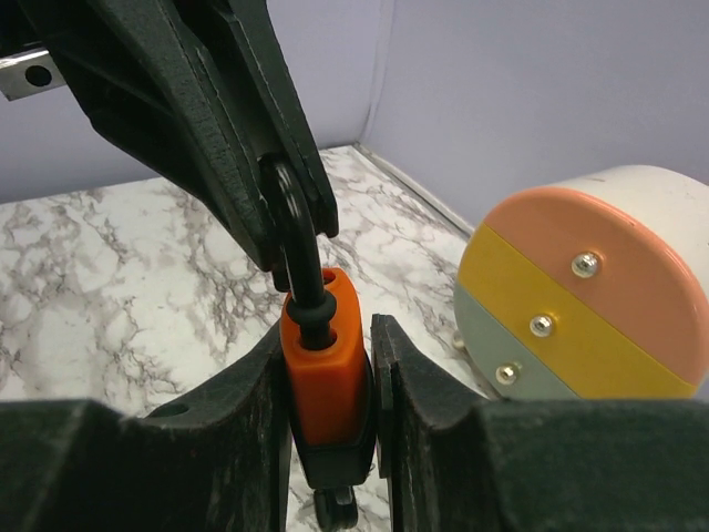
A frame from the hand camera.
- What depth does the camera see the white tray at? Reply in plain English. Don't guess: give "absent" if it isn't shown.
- absent
